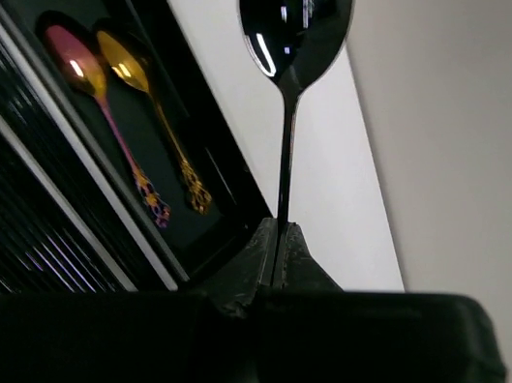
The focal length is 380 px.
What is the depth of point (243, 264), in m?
0.098
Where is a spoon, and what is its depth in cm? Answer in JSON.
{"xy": [123, 54], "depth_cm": 25.9}
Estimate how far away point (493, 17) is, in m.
0.315
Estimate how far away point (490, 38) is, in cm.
32.6
